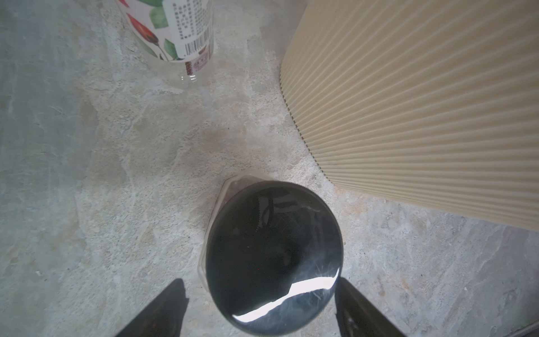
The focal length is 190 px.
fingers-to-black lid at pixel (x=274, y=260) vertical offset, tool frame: up 0.008 m
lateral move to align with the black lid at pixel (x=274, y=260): right 0.006 m
